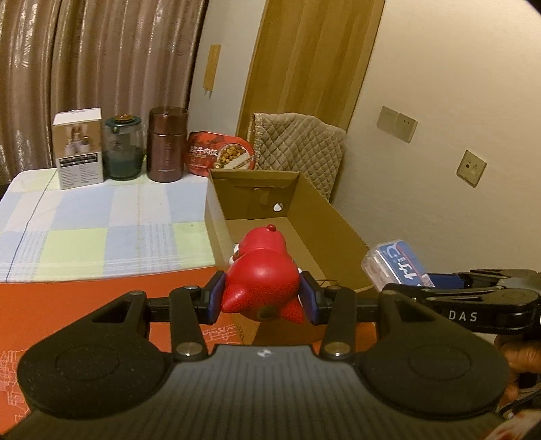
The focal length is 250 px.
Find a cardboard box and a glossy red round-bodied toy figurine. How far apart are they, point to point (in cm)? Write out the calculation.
Cardboard box: at (77, 129), depth ≈ 46.3 cm
Glossy red round-bodied toy figurine: at (262, 281), depth ≈ 12.9 cm
Difference in the image plane ≈ 51.0 cm
Depth difference = 46.3 - 12.9 = 33.4 cm
Straight-line distance = sqrt(difference in the image plane^2 + depth difference^2) = sqrt(51.0^2 + 33.4^2) = 61.0 cm
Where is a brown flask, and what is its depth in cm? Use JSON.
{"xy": [168, 123], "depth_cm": 57.8}
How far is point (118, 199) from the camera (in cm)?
55.0
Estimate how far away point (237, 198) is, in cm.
55.7
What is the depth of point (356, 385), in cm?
4.6
